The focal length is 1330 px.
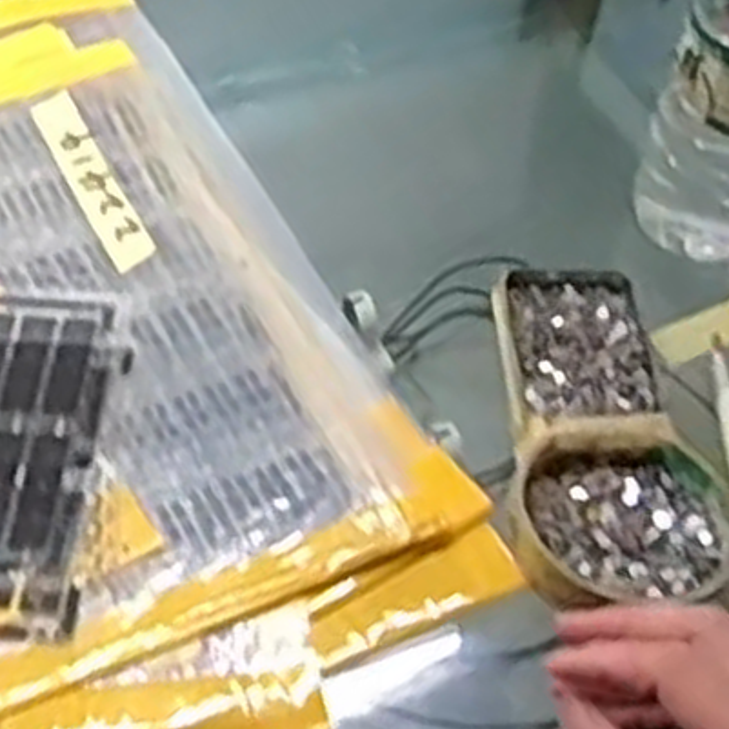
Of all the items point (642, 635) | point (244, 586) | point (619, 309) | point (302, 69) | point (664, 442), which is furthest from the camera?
point (302, 69)

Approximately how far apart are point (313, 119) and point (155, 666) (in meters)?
0.64

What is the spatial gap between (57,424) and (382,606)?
0.477 feet

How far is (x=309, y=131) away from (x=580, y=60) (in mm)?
230

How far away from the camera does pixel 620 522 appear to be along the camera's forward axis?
511mm

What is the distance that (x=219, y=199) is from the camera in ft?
2.05

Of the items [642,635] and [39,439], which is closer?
[642,635]

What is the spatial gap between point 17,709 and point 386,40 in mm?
702

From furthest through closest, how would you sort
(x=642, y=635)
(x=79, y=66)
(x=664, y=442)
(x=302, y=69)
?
(x=302, y=69) → (x=79, y=66) → (x=664, y=442) → (x=642, y=635)

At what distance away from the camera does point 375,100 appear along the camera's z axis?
1.05 metres

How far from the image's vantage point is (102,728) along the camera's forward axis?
443 millimetres

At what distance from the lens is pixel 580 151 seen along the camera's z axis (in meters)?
1.11

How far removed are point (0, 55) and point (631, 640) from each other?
44.8cm

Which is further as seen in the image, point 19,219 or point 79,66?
point 79,66

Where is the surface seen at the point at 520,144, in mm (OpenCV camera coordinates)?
(131, -184, 1116)

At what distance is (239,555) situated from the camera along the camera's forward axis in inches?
19.12

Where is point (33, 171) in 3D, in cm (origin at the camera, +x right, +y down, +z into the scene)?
(-15.7, -9.1, 62.3)

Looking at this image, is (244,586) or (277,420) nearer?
(244,586)

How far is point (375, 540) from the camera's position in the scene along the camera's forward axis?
0.49m

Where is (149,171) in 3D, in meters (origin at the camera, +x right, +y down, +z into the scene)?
(-0.102, -0.092, 0.630)

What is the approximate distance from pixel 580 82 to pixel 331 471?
656mm

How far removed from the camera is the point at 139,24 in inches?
28.37

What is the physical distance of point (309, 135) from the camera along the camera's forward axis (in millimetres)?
1030
